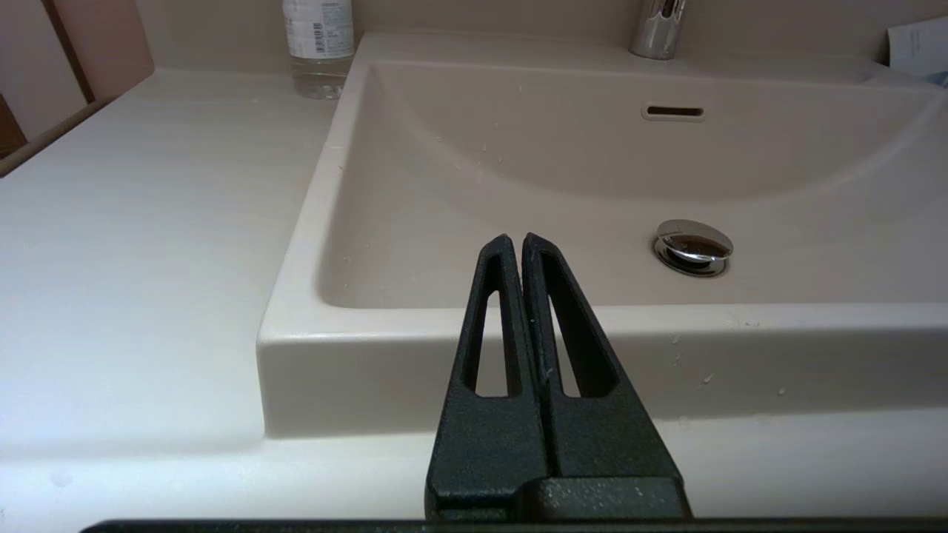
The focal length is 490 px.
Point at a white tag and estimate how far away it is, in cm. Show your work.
Position in the image: (324, 28)
Opposite edges: (286, 29), (352, 29)
Size in the image = 352 - 286 = 66 px
Actual size ≈ 6.2 cm
Depth = focal length × actual size / size in the image = 490 × 6.2 / 66 = 46.0 cm
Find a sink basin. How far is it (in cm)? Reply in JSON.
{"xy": [574, 143], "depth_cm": 48.5}
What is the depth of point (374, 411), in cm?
19.5
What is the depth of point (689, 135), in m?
0.494
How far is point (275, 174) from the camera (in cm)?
37.2
